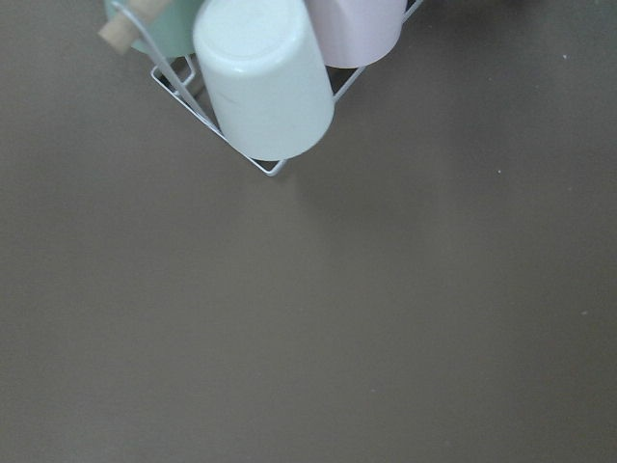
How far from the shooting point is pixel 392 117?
374mm

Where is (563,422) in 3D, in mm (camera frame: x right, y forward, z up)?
(206, 362, -152)

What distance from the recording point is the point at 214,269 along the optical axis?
0.37 meters

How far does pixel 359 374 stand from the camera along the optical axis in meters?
0.37

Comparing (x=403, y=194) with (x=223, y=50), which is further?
(x=403, y=194)

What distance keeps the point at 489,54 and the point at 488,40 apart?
0.01m

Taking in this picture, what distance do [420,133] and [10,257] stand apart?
0.36m

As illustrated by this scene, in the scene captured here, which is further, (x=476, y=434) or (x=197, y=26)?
(x=476, y=434)

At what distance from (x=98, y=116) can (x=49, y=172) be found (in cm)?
6.3

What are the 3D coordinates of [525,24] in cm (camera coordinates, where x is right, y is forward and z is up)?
(18.2, 37.5, 17.6)

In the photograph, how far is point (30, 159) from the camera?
38.0cm

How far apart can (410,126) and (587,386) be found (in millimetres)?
256

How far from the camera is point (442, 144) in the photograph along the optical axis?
0.37 m

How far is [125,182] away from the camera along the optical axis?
1.237ft

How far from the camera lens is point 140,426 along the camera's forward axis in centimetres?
36.9

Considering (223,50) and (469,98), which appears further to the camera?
(469,98)

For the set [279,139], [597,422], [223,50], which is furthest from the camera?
[597,422]

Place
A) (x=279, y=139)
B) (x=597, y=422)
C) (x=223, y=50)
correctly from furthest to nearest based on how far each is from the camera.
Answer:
(x=597, y=422) > (x=279, y=139) > (x=223, y=50)

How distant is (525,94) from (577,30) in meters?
0.07

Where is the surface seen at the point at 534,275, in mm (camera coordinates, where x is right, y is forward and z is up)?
(184, 367, -34)

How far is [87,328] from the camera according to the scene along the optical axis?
14.69 inches

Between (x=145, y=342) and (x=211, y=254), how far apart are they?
9.2 centimetres

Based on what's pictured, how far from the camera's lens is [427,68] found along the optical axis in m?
0.38
